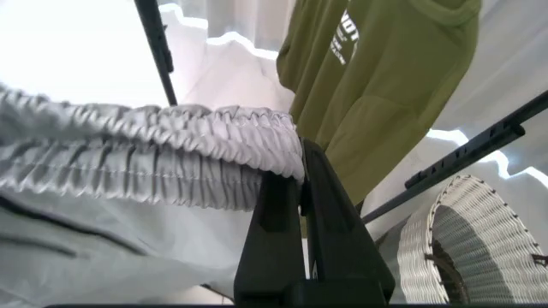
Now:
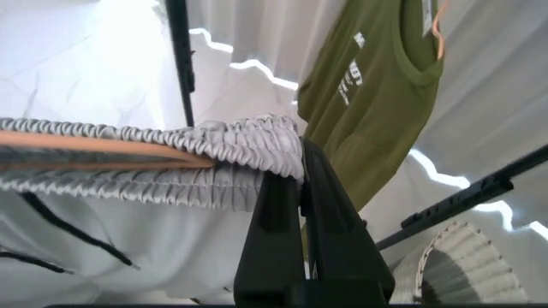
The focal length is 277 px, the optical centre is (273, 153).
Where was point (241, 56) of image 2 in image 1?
[218, 29]
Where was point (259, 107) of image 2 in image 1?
[243, 82]
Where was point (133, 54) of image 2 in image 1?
[101, 40]
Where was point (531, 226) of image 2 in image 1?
[526, 171]
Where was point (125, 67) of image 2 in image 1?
[95, 55]
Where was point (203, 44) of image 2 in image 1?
[176, 23]
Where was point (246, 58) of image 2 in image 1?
[223, 31]
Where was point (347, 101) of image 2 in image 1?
[342, 60]
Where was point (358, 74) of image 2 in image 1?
[353, 28]
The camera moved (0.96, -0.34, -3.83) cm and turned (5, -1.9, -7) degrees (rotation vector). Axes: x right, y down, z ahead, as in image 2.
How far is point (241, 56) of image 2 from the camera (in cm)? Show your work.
Same point in image 1: (218, 29)
Lens distortion: small
Without the rotation = (218, 29) rotated by (-5, 1.9, 7) degrees = (243, 53)
Shift in y = 53 − 56 = -3 px, too small to triangulate
Depth by eye ≈ 150.7 cm
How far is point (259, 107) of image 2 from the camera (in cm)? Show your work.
Same point in image 1: (243, 82)
Lens distortion: small
Without the rotation = (243, 82) rotated by (-5, 1.9, 7) degrees = (260, 105)
Shift in y = 105 − 107 = -2 px, too small to triangulate
Depth by eye ≈ 142.3 cm
